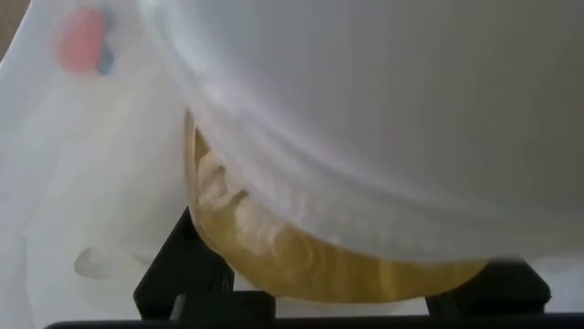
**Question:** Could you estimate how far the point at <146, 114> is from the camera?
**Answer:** About 92 mm.

